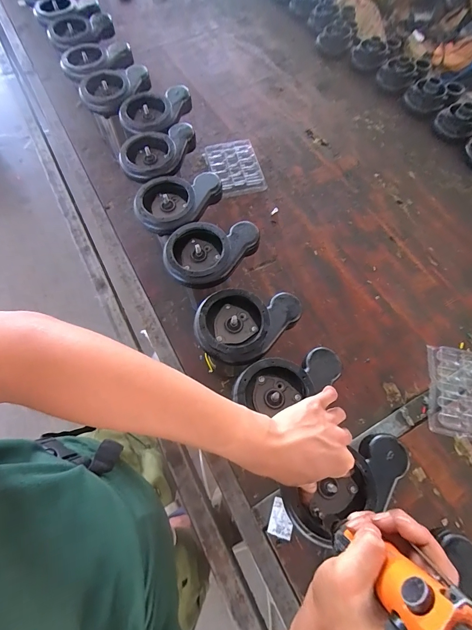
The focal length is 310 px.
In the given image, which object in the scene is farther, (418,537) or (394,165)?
(394,165)

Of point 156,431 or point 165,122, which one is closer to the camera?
point 156,431

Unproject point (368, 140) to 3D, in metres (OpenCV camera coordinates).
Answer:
(0.398, -0.522, 0.918)

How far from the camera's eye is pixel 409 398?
607mm

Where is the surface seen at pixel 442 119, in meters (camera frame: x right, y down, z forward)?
(0.626, -0.593, 0.926)

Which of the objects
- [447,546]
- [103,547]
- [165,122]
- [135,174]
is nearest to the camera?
[103,547]

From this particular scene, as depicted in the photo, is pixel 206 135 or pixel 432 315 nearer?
pixel 432 315

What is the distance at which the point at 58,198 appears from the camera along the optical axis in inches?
31.71

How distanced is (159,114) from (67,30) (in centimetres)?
39.1

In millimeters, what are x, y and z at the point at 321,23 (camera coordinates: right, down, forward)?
(340, -1156, 1214)

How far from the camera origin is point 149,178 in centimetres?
60.4

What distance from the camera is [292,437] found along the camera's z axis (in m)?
0.324

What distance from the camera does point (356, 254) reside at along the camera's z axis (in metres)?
0.746

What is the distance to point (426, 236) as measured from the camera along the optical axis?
0.771 meters

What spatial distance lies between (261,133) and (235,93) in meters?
0.173

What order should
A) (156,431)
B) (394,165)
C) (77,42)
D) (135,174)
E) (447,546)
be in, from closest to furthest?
1. (156,431)
2. (447,546)
3. (135,174)
4. (77,42)
5. (394,165)

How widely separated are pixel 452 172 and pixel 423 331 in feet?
1.694

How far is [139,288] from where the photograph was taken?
2.315 feet

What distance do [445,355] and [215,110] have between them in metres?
0.919

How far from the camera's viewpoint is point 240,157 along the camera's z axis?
84.7cm

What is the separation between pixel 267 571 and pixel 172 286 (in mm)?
562

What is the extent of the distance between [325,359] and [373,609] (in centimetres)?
27.6

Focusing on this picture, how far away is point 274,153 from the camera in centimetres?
88.5
